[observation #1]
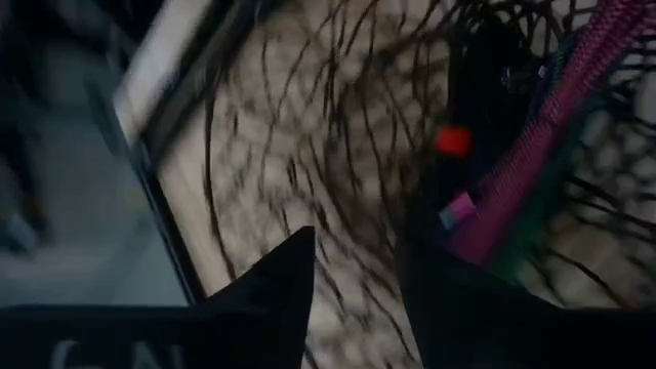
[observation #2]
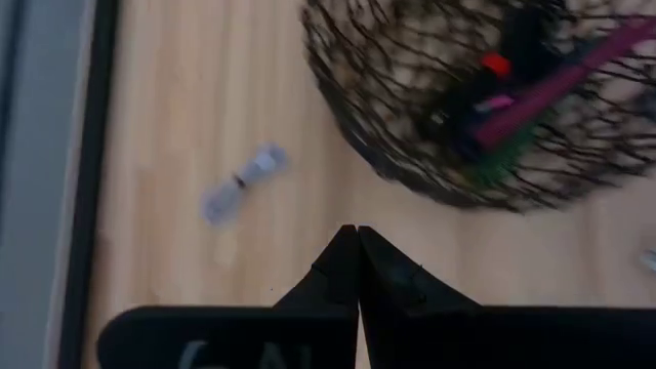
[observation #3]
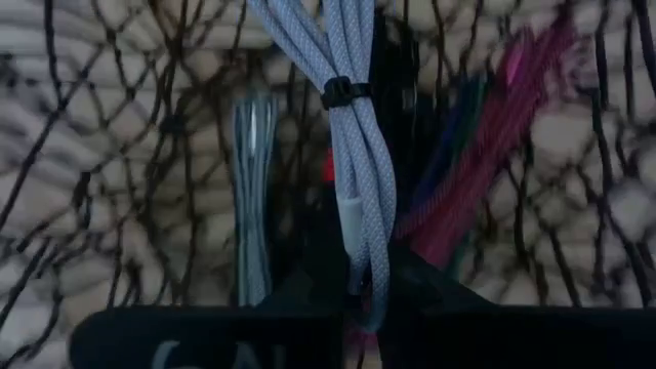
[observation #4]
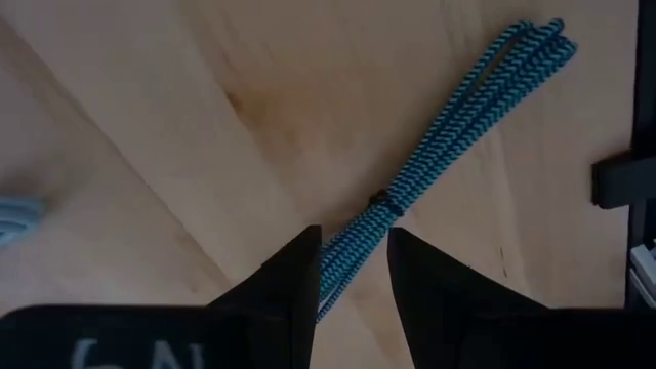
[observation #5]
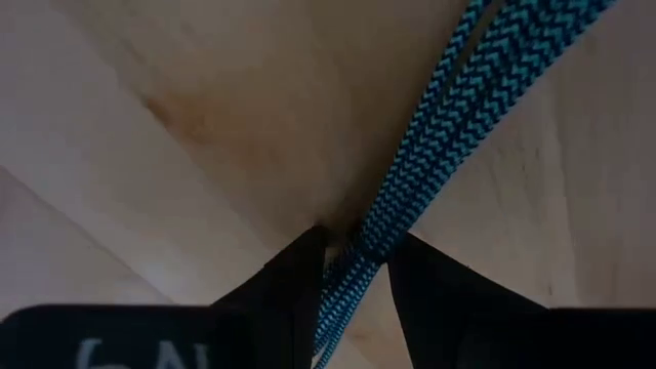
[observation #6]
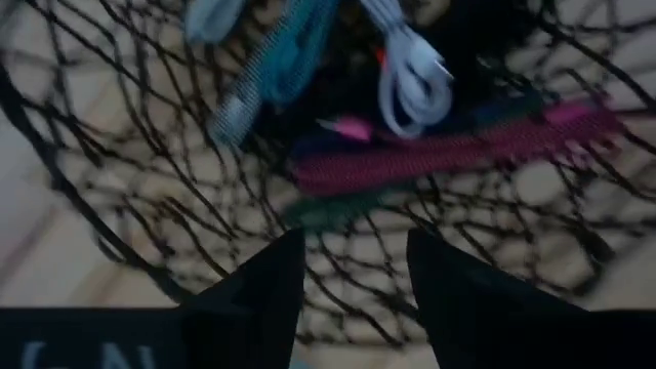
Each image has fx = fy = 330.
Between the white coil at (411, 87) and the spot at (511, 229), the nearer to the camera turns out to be the white coil at (411, 87).
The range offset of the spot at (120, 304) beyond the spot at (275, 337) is 20 cm.
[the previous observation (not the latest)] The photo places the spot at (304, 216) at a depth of 10 cm.
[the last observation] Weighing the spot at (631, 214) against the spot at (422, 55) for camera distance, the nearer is the spot at (422, 55).
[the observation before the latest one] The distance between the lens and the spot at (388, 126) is 9 cm.
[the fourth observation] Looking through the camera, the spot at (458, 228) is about 16 cm away.
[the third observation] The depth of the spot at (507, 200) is 22 cm.
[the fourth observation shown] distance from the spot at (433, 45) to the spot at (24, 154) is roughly 15 cm
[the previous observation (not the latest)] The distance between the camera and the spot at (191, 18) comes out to 7 cm.
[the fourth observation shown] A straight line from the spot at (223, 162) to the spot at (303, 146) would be 3 cm long.
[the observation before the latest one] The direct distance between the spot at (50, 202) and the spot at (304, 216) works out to 7 cm.
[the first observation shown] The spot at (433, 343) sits 8 cm from the camera.
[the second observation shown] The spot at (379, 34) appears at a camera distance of 37 cm.
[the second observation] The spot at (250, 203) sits 35 cm from the camera.
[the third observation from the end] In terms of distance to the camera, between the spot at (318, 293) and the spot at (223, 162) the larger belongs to the spot at (223, 162).
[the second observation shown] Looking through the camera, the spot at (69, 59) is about 38 cm away.
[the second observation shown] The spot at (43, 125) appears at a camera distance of 37 cm.
